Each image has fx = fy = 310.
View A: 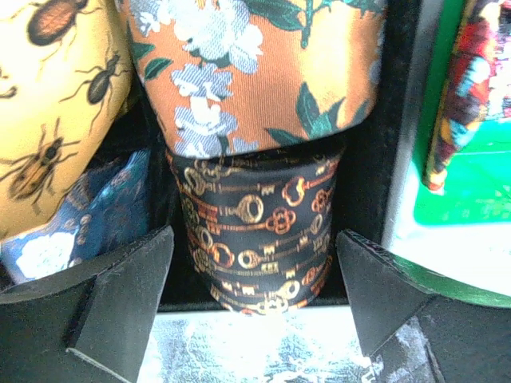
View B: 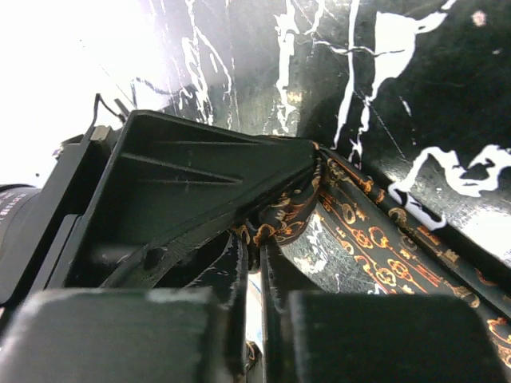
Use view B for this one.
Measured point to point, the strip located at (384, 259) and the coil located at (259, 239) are 2.2 inches apart.
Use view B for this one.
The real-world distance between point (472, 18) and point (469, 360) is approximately 2.9 inches.
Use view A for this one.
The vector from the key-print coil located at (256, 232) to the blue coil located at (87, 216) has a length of 2.4 inches.
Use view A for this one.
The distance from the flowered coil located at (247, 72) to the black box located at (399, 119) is 1.9 inches.
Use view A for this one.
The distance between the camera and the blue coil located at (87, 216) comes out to 4.5 inches.
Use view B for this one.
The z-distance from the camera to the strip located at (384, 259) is 5.3 inches.
